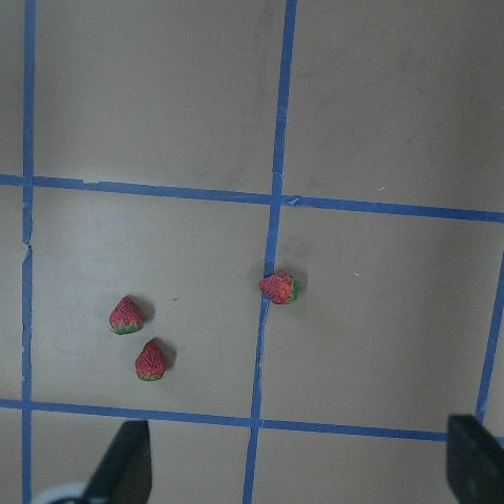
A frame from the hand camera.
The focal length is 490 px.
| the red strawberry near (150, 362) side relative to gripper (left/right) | left |
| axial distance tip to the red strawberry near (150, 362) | 31.6 cm |
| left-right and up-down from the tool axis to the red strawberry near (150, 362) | left 12.3 cm / down 8.5 cm |
